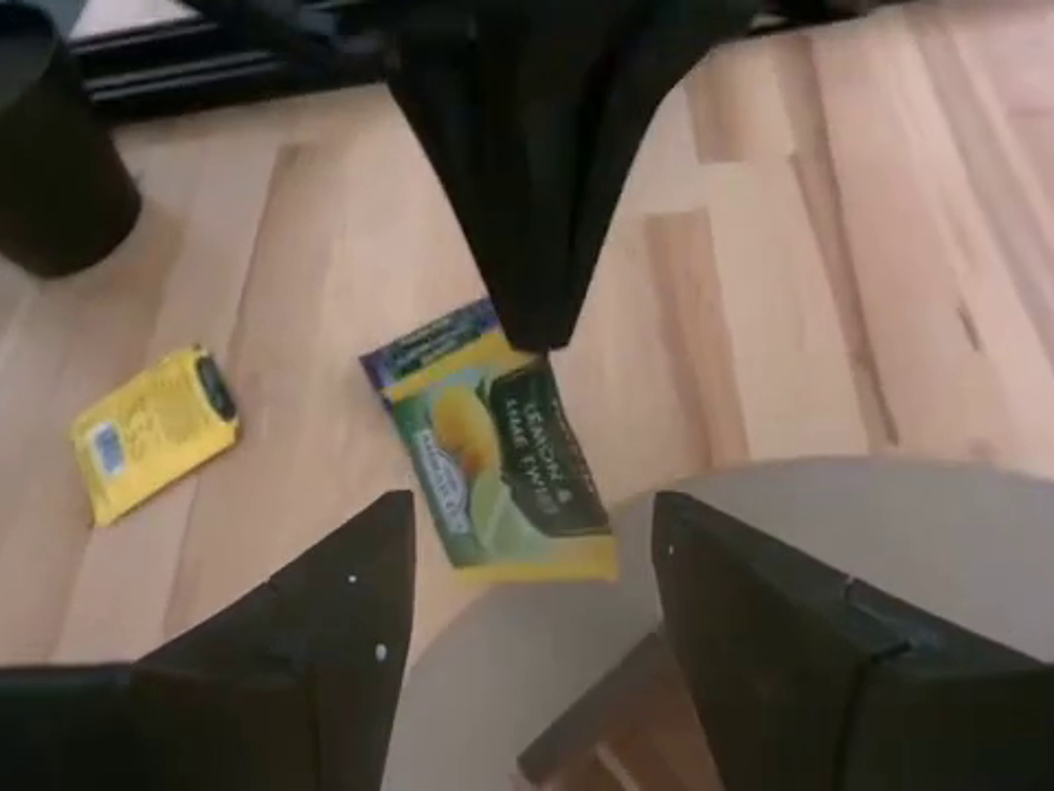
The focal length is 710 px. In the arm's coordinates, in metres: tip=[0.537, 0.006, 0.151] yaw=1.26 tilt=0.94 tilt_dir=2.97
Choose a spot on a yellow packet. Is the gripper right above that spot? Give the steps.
Yellow packet: pixel (161, 425)
Where the gripper would land: (598, 700)
Gap right in the picture ≈ -0.185 m
Gap up in the picture ≈ 0.121 m
Picture right, in the arm's axes = (cos(yaw), sin(yaw)) = (cos(1.26), sin(1.26)) = (0.306, 0.952)
Picture up, in the arm's axes = (-sin(yaw), cos(yaw)) = (-0.952, 0.306)
Move = gap right × picture right + gap up × picture up = -0.185 × (0.306, 0.952) + 0.121 × (-0.952, 0.306) = (-0.172, -0.139) m
Target = tip + move = (0.537, 0.006) + (-0.172, -0.139) = (0.365, -0.133) m
Distance to move = √((-0.172)² + (-0.139)²) = 0.221 m
Lined up (within 0.02 m)? 0.221 ≥ 0.02, so no
